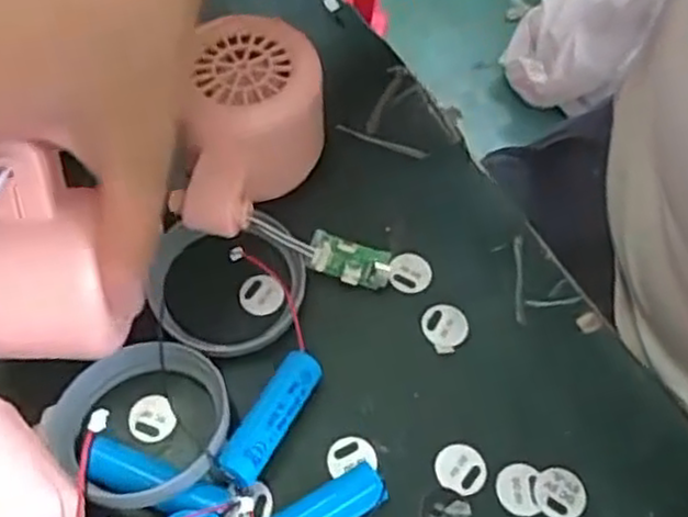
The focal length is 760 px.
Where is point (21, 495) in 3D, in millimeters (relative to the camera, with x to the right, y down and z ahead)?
(-87, 64, 201)

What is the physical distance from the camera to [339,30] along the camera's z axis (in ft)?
1.17

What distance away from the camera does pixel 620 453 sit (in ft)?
0.87

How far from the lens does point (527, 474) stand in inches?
10.28

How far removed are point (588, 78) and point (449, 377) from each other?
1.07m

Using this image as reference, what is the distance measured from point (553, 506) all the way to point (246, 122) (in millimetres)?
166

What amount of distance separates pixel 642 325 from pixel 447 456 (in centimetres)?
11.3

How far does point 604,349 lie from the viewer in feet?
0.93

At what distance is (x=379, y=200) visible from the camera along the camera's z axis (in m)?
0.31

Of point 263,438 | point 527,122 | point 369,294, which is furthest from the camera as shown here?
point 527,122

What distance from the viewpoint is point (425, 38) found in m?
1.59

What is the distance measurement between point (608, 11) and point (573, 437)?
3.604ft

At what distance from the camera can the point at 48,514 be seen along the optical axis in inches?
7.99

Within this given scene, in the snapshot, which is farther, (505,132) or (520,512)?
(505,132)

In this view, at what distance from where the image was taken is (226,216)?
0.889ft

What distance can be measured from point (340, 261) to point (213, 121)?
70mm

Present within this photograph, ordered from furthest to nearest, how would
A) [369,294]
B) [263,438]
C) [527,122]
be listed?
1. [527,122]
2. [369,294]
3. [263,438]

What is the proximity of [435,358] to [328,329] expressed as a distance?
0.04 metres

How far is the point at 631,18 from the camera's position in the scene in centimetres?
117.2

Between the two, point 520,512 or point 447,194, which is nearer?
point 520,512

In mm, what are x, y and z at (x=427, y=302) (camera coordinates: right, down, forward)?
(31, 17, 290)

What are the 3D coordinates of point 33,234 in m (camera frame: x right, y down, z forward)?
(-0.099, -0.008, 0.237)

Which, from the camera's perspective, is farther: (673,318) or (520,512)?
(673,318)
